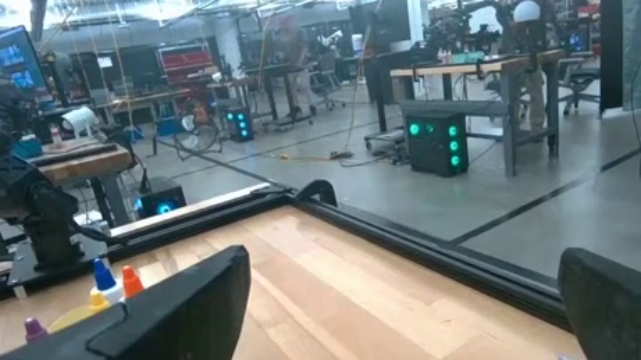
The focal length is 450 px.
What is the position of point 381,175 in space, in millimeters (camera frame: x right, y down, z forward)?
(495, -31, 3600)

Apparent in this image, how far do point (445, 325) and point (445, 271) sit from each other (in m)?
0.091

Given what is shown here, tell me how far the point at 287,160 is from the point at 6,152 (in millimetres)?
3656

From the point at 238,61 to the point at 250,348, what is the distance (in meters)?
4.715

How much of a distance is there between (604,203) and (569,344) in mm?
2457

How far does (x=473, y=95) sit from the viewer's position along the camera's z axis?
376.3 centimetres

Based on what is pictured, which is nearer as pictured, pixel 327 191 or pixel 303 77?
pixel 327 191

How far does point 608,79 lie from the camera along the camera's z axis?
12.475 feet

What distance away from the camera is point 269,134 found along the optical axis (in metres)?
4.962

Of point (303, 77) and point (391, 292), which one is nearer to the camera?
point (391, 292)

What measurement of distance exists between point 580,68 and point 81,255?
4816mm

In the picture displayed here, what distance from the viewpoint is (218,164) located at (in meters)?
4.241

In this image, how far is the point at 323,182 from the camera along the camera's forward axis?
0.797 metres

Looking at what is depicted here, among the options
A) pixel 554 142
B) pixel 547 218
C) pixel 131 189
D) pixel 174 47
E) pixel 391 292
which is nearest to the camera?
pixel 391 292

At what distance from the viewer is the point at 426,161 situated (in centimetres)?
342.1

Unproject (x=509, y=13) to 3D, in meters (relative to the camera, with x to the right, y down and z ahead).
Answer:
(1.228, -1.081, 2.881)

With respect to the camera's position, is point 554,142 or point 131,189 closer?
point 131,189

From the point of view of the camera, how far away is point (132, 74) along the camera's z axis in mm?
4495

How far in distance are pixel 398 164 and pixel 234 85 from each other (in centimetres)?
205.7

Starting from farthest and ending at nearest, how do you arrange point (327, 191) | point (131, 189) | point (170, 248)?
point (131, 189), point (327, 191), point (170, 248)

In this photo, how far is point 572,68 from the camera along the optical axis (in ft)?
14.308

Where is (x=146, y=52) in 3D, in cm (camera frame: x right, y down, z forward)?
(-165.4, -122.0, 453.4)

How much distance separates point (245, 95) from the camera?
16.142 feet
